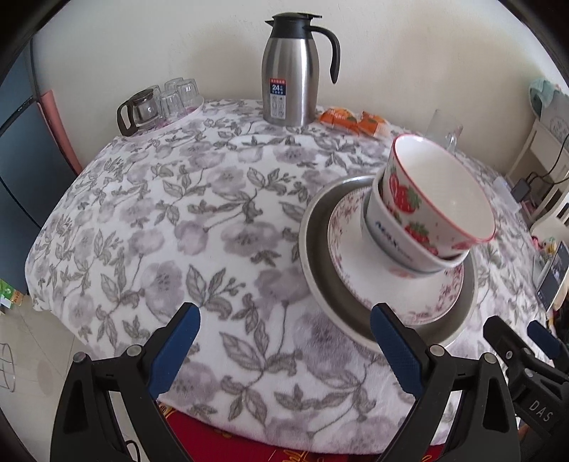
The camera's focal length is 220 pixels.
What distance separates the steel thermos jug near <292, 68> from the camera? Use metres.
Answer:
I'd say 0.327m.
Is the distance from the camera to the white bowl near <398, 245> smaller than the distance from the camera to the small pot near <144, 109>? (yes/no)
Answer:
Yes.
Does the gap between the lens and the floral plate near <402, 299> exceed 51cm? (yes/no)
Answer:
No.
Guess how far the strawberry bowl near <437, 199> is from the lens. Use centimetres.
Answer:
Roughly 17.9cm from the viewpoint.
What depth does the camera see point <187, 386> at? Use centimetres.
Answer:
18.1cm, roughly.
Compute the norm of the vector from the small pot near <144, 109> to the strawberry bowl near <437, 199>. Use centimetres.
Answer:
Somewhere around 67.9cm.
